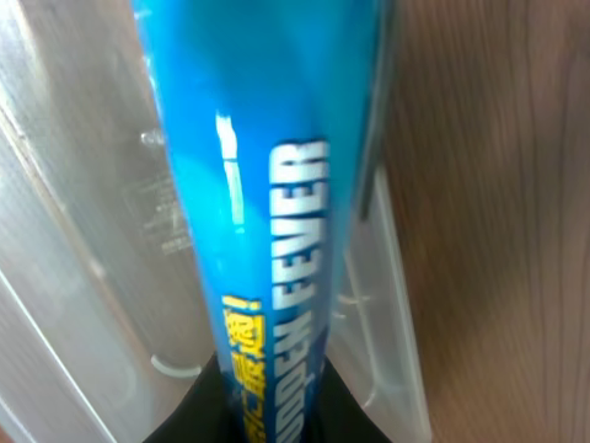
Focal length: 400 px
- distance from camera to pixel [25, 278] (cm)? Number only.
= 19.7
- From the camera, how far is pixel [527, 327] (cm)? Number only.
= 32.5
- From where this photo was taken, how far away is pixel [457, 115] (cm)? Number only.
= 23.9
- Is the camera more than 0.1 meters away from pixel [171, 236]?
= Yes.
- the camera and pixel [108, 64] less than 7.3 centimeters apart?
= No.
